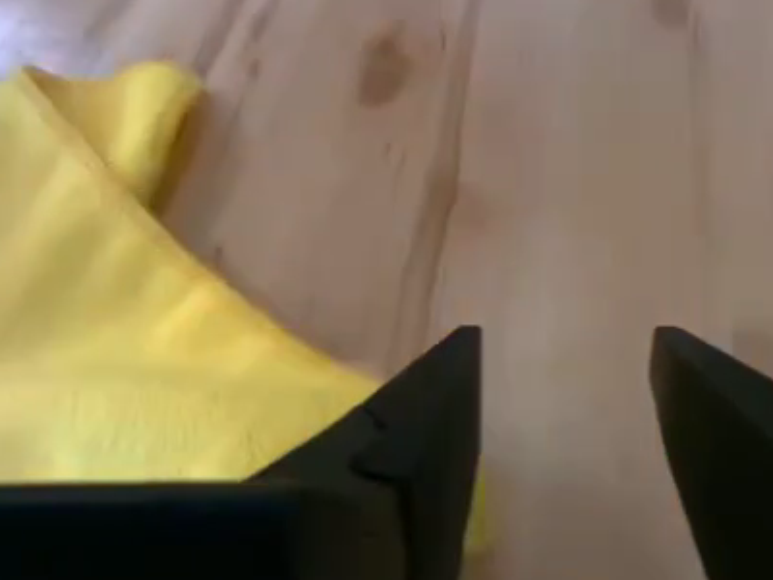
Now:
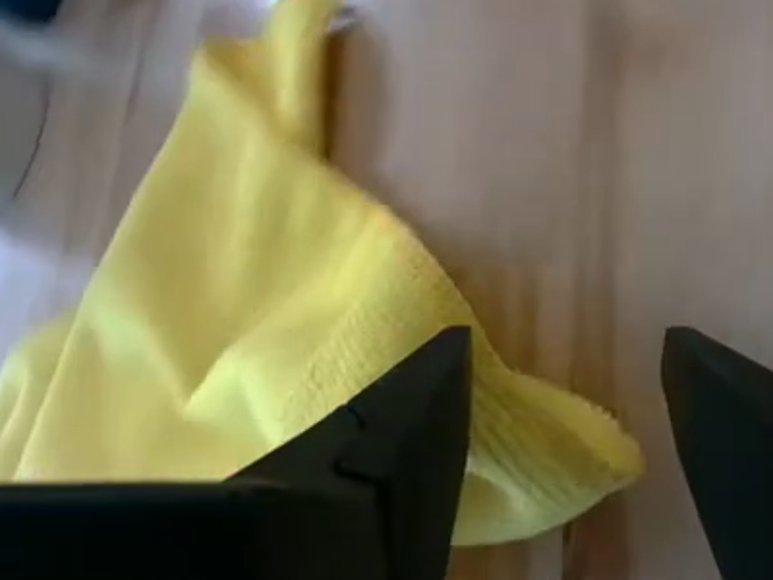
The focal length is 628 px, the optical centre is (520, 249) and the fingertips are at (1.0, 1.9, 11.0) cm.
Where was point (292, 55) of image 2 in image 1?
[147, 115]
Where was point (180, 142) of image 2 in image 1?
out of view
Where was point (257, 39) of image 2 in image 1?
[96, 86]
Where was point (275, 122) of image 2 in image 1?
[107, 165]
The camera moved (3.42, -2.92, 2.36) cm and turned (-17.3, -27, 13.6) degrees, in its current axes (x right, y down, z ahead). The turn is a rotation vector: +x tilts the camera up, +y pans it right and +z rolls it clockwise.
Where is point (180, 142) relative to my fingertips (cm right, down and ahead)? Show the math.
Same point in image 1: out of view, so can't triangulate
Depth by eye ~ 21.7 cm
Right of the camera ~ -11.9 cm
Down from the camera ~ -3.7 cm
From the fingertips = (right, down, depth) - fingertips = (-11.9, -3.7, 21.7) - (1.0, 1.9, 11.0) = (-12.9, -5.6, 10.7) cm
Would the fingertips close on that exact spot? no
